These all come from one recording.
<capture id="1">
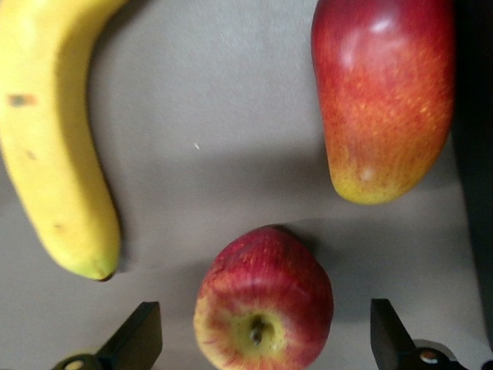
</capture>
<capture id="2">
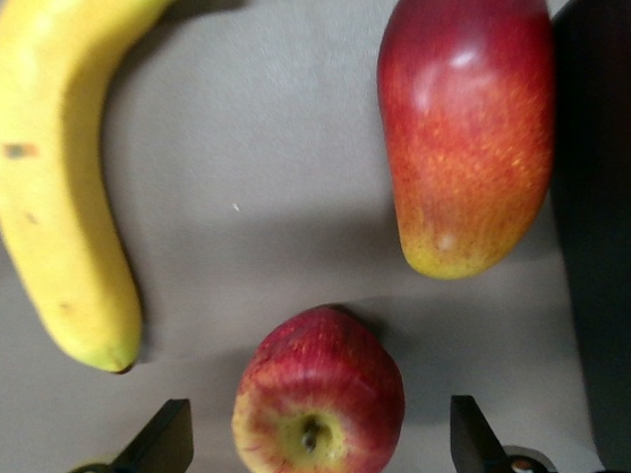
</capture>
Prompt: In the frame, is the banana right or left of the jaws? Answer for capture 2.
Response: Left

